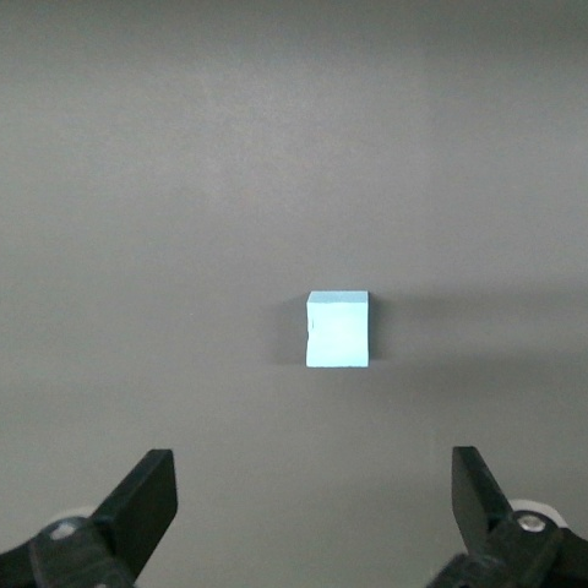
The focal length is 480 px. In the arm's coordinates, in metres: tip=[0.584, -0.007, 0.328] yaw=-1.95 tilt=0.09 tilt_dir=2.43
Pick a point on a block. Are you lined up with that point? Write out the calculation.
Block: at (337, 312)
Going straight down, the gripper lands at: (343, 315)
Offset right in the picture ≈ -0.004 m
Offset up in the picture ≈ 0.003 m
Picture right, in the arm's axes = (cos(yaw), sin(yaw)) = (cos(-1.95), sin(-1.95)) = (-0.370, -0.929)
Picture up, in the arm's axes = (-sin(yaw), cos(yaw)) = (0.929, -0.370)
Move = offset right × picture right + offset up × picture up = -0.004 × (-0.370, -0.929) + 0.003 × (0.929, -0.370) = (0.004, 0.003) m
Goal = tip + move = (0.584, -0.007) + (0.004, 0.003) = (0.588, -0.004) m
Length of the move = √(0.004² + 0.003²) = 0.005 m
Lined up (within 0.02 m)? 0.005 < 0.02, so yes
